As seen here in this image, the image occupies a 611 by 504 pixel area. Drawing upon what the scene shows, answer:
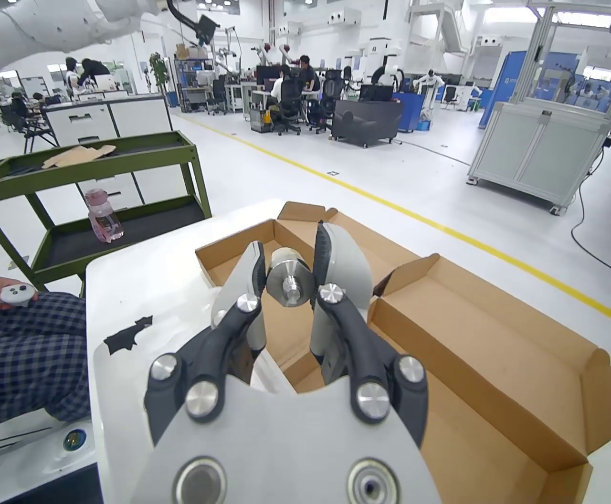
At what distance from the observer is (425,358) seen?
350mm

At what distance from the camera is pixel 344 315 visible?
82mm

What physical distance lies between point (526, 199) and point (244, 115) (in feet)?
17.608

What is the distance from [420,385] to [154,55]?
7.286 m

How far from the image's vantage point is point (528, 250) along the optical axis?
58.93 inches

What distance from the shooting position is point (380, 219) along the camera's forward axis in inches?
71.42

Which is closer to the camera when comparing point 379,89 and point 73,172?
point 73,172

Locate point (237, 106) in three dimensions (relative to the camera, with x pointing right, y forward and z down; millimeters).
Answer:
(-1440, 5486, -3345)

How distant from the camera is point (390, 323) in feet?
1.273

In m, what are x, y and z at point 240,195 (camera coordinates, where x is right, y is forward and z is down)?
(-0.527, 2.169, -0.447)

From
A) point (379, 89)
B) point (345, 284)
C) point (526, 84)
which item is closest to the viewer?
point (345, 284)

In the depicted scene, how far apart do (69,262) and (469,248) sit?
2.137m

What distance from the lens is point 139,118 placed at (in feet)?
4.809

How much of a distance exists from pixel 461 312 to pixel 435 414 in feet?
0.634

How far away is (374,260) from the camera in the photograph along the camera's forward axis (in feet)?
1.813

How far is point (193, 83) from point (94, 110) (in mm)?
5093

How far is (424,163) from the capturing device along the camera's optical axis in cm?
283.8

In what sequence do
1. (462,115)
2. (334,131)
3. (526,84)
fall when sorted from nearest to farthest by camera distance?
(526,84), (334,131), (462,115)

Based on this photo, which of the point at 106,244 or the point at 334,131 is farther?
the point at 334,131

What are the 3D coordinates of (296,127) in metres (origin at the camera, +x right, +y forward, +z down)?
(0.009, 4.168, -2.140)

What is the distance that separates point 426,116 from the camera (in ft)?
13.553

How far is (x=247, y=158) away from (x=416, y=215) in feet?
7.249
